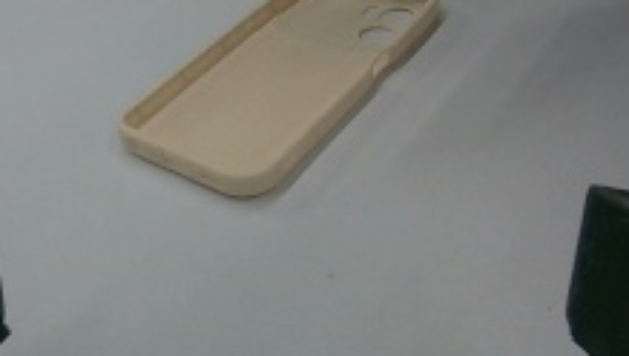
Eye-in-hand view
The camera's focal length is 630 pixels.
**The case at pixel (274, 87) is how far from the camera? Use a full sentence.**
The distance between the camera and the case at pixel (274, 87) comes out to 11.7 inches.

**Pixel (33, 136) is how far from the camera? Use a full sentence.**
The distance between the camera and pixel (33, 136) comes out to 10.9 inches.

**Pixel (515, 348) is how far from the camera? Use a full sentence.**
The distance between the camera and pixel (515, 348) comes out to 7.5 inches.

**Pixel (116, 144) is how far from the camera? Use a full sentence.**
The distance between the camera and pixel (116, 144) comes out to 10.6 inches.

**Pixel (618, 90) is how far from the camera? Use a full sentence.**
The distance between the camera and pixel (618, 90) comes out to 11.1 inches.

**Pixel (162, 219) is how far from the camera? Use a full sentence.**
The distance between the camera and pixel (162, 219) comes out to 9.2 inches.

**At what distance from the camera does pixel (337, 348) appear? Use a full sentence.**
Seen from the camera, pixel (337, 348) lies at a depth of 7.5 inches.

